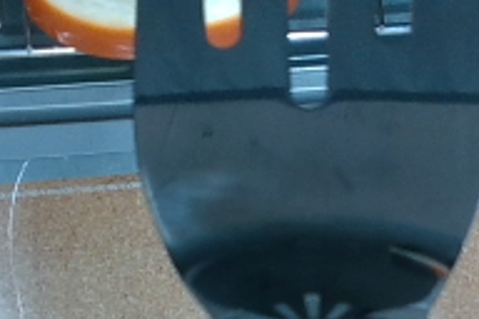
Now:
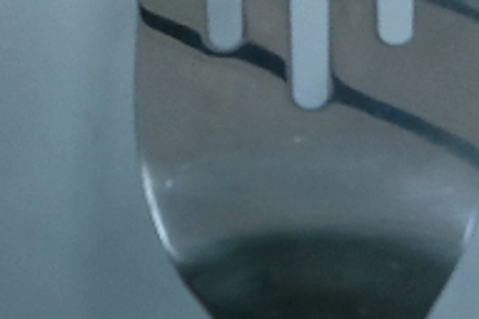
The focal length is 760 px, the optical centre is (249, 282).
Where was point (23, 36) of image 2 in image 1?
out of view
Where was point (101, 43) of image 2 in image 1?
out of view
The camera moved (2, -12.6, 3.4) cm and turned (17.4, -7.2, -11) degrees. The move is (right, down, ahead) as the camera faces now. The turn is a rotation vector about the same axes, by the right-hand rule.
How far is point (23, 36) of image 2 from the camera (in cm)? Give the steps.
In image 1: out of view, so can't triangulate
Estimated depth ≈ 20.6 cm
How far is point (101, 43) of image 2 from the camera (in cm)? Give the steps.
In image 1: out of view, so can't triangulate
Estimated depth ≈ 20.6 cm
